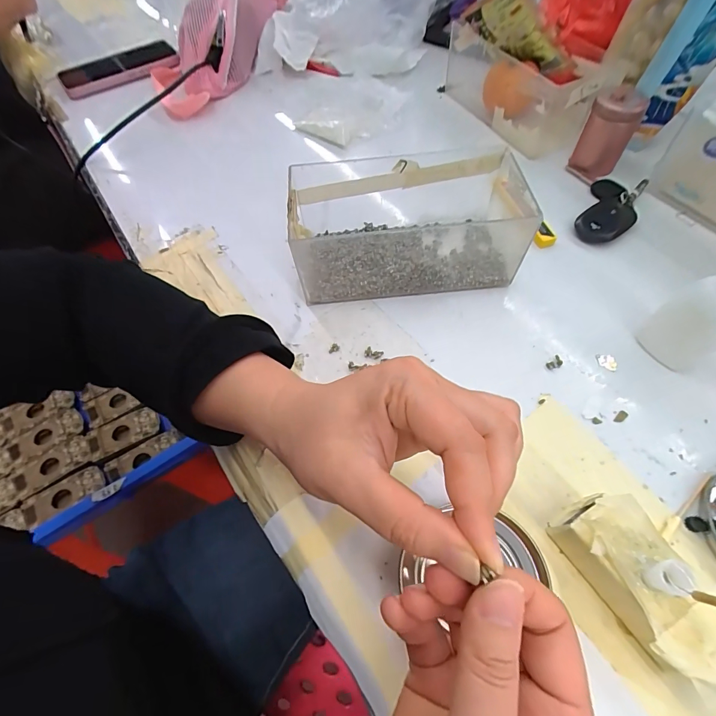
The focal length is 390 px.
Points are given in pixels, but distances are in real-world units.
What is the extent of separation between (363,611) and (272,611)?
0.682 feet

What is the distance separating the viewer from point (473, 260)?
12.86 inches

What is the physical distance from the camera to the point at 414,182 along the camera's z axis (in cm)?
32.9

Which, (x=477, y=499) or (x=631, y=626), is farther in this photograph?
(x=631, y=626)

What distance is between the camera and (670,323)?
0.878 ft

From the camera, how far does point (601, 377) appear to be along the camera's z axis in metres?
0.281

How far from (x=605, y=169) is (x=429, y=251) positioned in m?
0.216

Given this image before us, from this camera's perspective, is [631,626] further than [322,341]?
No

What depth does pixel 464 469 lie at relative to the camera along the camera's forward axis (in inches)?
5.55

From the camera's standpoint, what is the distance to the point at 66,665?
0.558 ft

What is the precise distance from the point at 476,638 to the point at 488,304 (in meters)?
0.242

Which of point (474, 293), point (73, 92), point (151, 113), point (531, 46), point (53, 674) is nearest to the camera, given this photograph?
point (53, 674)

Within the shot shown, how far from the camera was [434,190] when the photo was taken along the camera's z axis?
0.337m

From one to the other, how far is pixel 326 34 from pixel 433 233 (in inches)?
14.48

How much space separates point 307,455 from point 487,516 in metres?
0.076

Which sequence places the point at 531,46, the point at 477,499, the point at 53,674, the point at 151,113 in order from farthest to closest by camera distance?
the point at 151,113 > the point at 531,46 > the point at 53,674 > the point at 477,499

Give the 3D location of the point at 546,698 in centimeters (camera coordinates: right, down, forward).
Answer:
(6.7, 12.1, 13.7)

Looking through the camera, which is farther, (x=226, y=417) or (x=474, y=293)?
(x=474, y=293)

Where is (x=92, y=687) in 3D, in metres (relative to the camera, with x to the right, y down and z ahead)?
(-0.121, 0.150, 0.176)

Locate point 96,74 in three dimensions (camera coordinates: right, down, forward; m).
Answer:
(-0.372, -0.404, 0.549)

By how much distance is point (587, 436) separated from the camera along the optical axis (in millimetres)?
258

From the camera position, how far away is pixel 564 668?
140 millimetres

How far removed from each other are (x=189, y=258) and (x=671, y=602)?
1.349 ft
